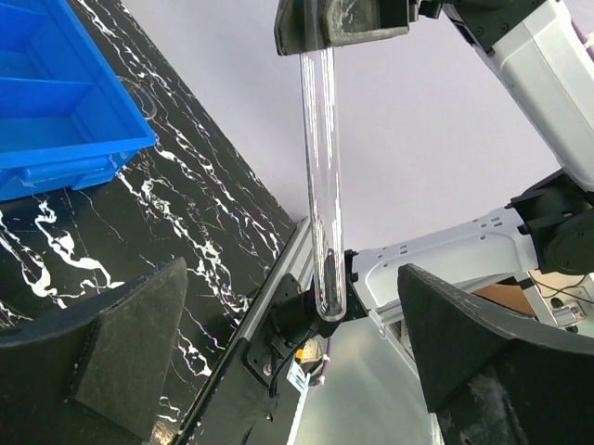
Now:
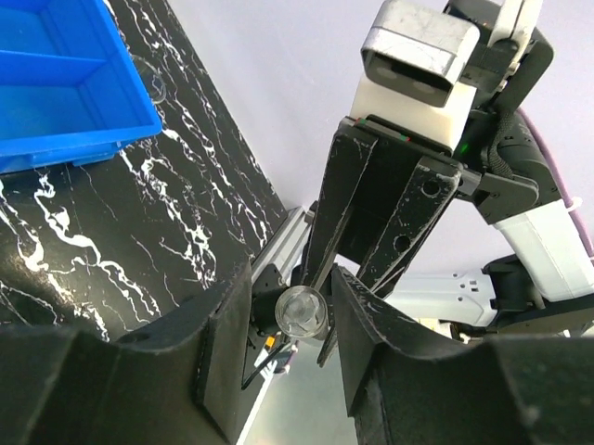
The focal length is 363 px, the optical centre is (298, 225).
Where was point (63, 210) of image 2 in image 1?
[66, 234]
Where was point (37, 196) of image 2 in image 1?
[38, 221]
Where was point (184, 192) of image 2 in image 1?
[188, 209]
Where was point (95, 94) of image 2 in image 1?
[86, 118]
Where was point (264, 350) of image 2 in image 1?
[294, 362]
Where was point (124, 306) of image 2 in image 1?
hidden
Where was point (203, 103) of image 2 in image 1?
[195, 125]
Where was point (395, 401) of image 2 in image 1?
on the gripper
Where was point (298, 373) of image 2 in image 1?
[334, 384]
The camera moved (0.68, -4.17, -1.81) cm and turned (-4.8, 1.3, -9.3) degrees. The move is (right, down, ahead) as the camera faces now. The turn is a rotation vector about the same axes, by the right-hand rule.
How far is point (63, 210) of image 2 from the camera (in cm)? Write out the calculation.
Same point in image 1: (66, 234)
Lens distortion: small
Corrected for the turn = (66, 234) rotated by (4.8, -1.3, 9.3) degrees = (57, 164)
Shift in y = 164 − 210 = -46 px
Pixels from centre = 164 − 225 = -61 px
Depth = (focal length × move down − pixels from centre × move ahead) ÷ shift = (363 × (-4.17) − (-61) × (-1.81)) ÷ (-46) = (-1513.71 − 110.41) ÷ (-46) = -1624.12 ÷ (-46) = 35.3 cm
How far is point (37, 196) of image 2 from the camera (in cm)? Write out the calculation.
Same point in image 1: (38, 221)
Lens distortion: small
Corrected for the turn = (38, 221) rotated by (4.8, -1.3, 9.3) degrees = (30, 146)
Shift in y = 146 − 196 = -50 px
Pixels from centre = 146 − 225 = -79 px
Depth = (focal length × move down − pixels from centre × move ahead) ÷ shift = (363 × (-4.17) − (-79) × (-1.81)) ÷ (-50) = (-1513.71 − 142.99) ÷ (-50) = -1656.7 ÷ (-50) = 33.1 cm
